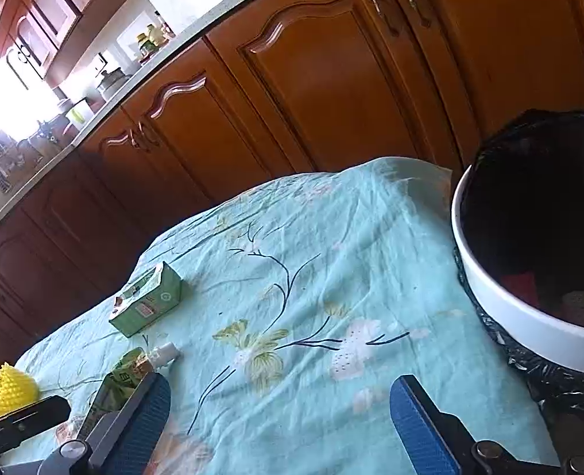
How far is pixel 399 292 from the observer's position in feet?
0.720

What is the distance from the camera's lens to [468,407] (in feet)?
0.452

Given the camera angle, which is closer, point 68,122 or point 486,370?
point 486,370

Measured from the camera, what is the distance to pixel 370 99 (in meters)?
0.782

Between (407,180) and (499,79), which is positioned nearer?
(407,180)

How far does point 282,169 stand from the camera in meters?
1.044

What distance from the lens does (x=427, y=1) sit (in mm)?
563

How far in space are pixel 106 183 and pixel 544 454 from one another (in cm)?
167.1

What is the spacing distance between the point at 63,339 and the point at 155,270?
272 millimetres

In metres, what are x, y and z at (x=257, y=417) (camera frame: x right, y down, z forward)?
(-0.021, 0.110, 0.198)

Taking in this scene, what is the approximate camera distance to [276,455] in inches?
6.67

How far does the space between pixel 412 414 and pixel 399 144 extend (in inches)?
32.73

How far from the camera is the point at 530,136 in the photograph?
0.729ft

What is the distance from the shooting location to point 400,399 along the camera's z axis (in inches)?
4.00

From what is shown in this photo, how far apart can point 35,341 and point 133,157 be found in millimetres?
847

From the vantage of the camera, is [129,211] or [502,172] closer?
[502,172]

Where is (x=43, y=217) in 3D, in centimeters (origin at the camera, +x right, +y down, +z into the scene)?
(-103.2, -12.0, 122.0)

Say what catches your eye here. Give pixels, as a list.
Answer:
- bin (580, 343)
